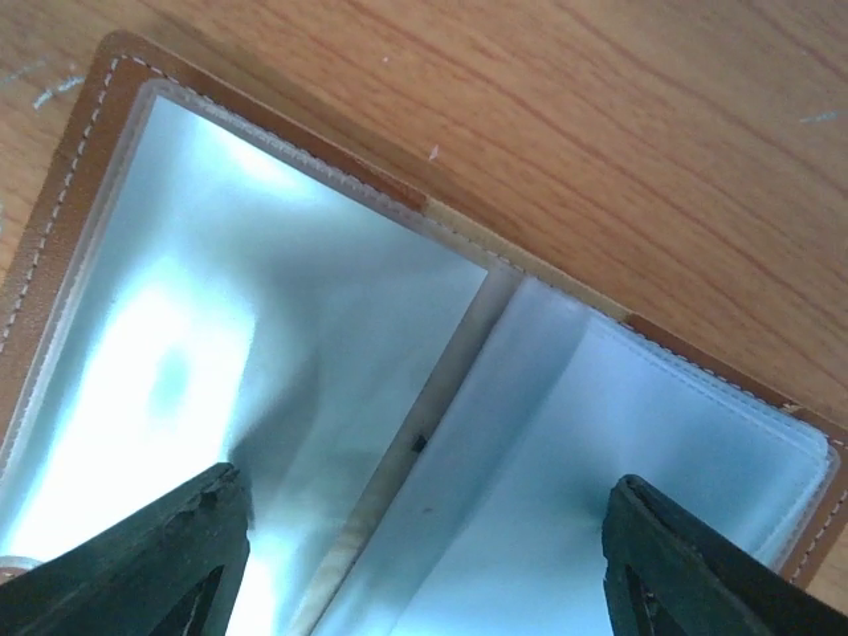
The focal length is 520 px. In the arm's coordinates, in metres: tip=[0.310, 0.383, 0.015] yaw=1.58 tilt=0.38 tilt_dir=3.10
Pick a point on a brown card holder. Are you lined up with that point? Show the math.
Brown card holder: at (45, 265)
Spot straight below the gripper: (431, 490)
Offset right in the picture ≈ -0.072 m
Offset up in the picture ≈ 0.043 m
Picture right, in the arm's axes = (cos(yaw), sin(yaw)) = (cos(1.58), sin(1.58)) = (-0.009, 1.000)
Picture up, in the arm's axes = (-sin(yaw), cos(yaw)) = (-1.000, -0.009)
Move = offset right × picture right + offset up × picture up = -0.072 × (-0.009, 1.000) + 0.043 × (-1.000, -0.009) = (-0.042, -0.072) m
New position = tip + move = (0.310, 0.383) + (-0.042, -0.072) = (0.268, 0.311) m
Distance to move = √((-0.042)² + (-0.072)²) = 0.083 m
Lined up (within 0.02 m)? 0.083 ≥ 0.02, so no
